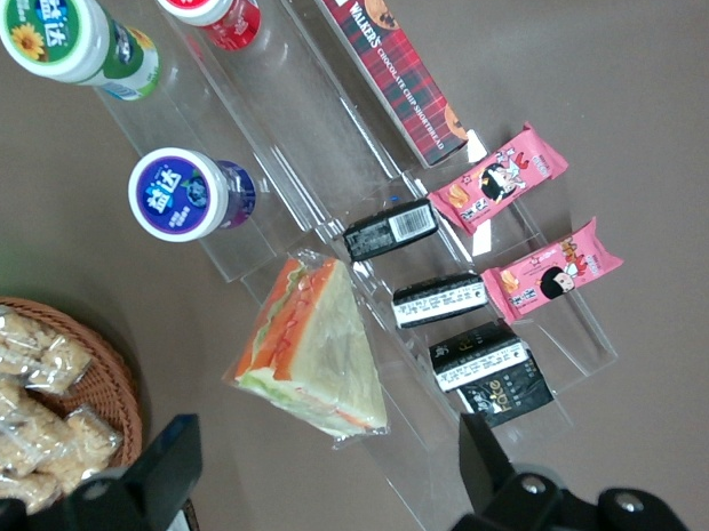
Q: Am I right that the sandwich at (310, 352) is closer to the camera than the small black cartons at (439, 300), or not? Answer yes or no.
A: yes
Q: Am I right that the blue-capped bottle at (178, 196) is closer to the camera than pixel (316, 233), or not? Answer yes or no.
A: yes
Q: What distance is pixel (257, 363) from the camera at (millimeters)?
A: ~252 mm
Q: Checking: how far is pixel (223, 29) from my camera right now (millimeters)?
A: ~333 mm
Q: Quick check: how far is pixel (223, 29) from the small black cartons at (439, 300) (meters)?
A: ~0.266 m
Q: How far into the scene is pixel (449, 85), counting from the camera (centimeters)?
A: ~45.4 cm
